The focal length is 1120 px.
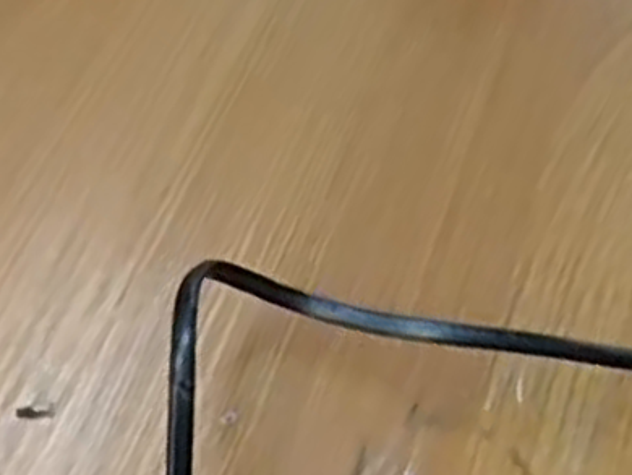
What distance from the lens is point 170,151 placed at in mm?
302

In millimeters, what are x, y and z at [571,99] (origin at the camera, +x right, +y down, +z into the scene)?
(71, -38, 314)

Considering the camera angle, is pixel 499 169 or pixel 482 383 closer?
pixel 482 383

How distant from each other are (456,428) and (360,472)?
25 millimetres

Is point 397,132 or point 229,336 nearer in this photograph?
point 229,336

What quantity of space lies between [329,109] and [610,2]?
9.3cm

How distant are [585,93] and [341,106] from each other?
0.068m

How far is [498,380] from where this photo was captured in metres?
0.270

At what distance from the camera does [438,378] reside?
0.272 m

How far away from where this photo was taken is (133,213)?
29.0cm

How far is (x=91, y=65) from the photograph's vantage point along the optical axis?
1.033ft

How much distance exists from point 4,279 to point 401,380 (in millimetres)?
101

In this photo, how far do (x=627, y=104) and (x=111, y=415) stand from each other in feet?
0.536

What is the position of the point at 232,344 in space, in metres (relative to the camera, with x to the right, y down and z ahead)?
(-0.020, 0.026, 0.275)

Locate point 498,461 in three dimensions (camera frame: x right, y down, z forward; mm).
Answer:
(41, 50, 262)

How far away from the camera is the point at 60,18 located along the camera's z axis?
1.059ft

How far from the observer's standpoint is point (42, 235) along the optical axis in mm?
285

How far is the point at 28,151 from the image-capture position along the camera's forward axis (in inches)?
11.69

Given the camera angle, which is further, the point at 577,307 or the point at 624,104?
the point at 624,104

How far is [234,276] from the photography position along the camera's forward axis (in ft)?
0.860

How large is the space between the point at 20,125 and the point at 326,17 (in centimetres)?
9.5
